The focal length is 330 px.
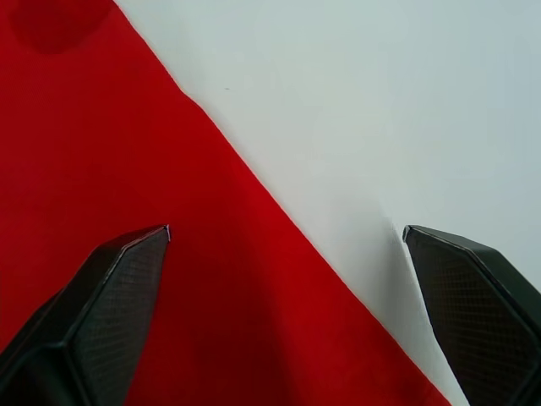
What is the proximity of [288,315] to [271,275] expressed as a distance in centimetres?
1.3

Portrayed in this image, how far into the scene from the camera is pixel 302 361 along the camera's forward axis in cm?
9.1

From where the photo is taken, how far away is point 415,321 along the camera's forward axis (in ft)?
0.318

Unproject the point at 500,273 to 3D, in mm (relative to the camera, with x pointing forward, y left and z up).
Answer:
(64, -45, -14)

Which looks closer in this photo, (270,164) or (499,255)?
(499,255)

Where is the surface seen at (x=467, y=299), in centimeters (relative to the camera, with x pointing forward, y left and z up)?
(7.0, -4.2, -2.1)

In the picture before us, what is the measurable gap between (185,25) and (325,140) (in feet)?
0.249

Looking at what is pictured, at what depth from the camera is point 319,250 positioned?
103 millimetres

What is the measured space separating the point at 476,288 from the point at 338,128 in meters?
0.068

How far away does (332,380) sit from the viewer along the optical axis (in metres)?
0.090

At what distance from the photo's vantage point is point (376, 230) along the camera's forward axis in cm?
10.6

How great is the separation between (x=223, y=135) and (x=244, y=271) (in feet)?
0.162

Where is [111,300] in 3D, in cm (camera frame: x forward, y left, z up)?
(6.3, 3.1, -1.9)

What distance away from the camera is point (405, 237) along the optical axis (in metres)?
0.104

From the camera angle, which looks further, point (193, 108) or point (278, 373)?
point (193, 108)

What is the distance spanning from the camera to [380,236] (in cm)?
10.5

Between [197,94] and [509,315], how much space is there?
0.361 feet

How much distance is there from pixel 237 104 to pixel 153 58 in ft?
0.132

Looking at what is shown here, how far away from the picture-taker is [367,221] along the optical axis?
0.347 feet

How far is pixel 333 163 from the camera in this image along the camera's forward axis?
11.1 cm

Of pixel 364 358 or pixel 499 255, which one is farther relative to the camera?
pixel 364 358
